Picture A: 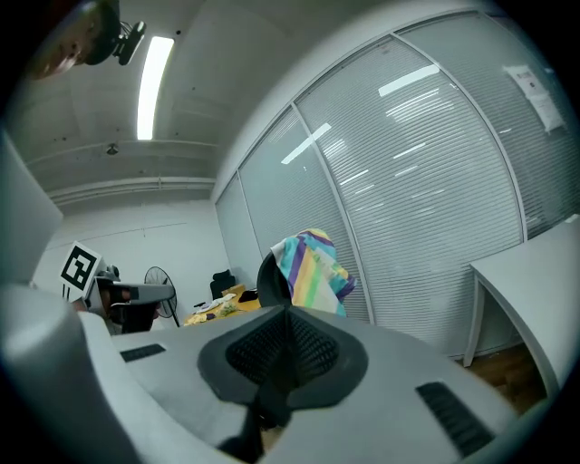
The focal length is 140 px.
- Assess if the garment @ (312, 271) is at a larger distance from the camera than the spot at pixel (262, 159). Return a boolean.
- false
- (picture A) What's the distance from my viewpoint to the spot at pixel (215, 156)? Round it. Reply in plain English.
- 85 inches.
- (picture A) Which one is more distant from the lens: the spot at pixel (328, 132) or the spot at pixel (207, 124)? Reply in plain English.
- The spot at pixel (207, 124) is more distant.
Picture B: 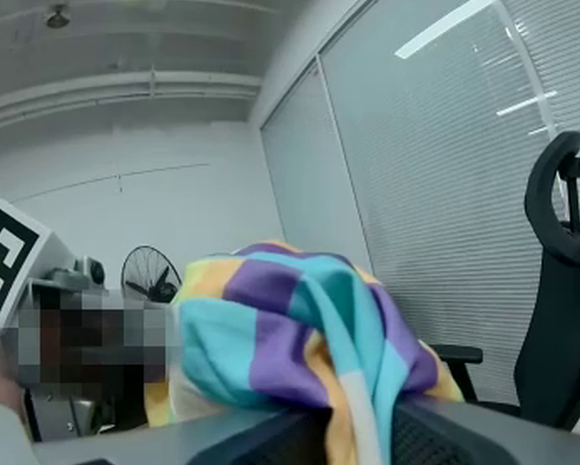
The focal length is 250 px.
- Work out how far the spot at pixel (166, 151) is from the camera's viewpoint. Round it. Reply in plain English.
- Its depth is about 90 inches.
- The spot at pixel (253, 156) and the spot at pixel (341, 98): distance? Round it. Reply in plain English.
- Just about 49 inches.
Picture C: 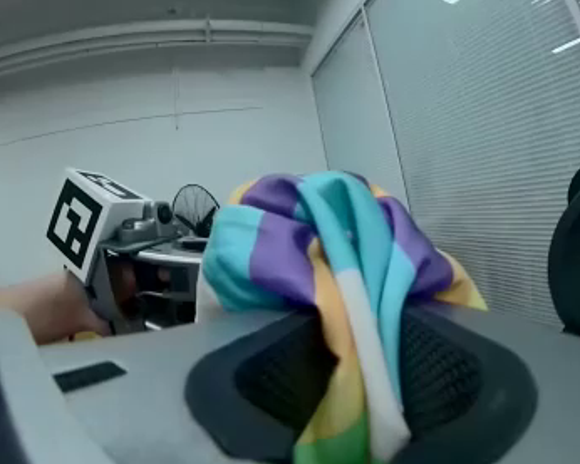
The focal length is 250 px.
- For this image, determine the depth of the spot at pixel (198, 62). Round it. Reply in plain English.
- Approximately 85 inches.
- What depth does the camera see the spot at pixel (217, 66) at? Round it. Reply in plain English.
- Its depth is about 86 inches.
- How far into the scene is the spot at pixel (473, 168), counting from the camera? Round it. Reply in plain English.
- 33 inches or so.
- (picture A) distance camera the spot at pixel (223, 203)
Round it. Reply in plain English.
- Roughly 82 inches from the viewpoint.
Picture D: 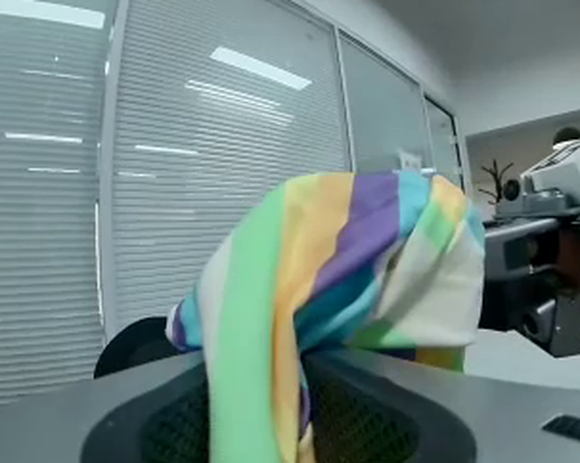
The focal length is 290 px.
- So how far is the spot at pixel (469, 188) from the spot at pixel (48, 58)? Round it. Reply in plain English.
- It comes to 138 inches.
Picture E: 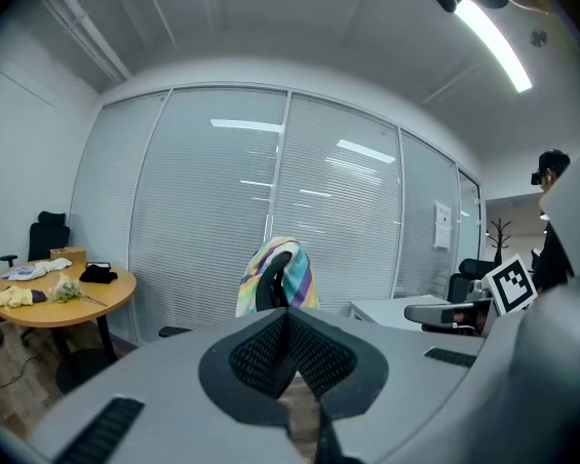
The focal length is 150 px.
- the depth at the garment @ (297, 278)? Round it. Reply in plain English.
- Looks like 13 inches.
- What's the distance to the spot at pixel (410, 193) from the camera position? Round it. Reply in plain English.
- It's roughly 47 inches from the lens.
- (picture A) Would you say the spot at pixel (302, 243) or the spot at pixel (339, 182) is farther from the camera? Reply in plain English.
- I'd go with the spot at pixel (339, 182).
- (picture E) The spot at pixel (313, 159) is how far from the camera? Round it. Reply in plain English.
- About 42 inches.
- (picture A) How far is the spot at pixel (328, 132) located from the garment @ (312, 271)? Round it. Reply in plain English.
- About 40 inches, straight-line.
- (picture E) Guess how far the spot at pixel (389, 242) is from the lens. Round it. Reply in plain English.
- I'd estimate 45 inches.
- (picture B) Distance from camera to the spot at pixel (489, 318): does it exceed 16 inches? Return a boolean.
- true
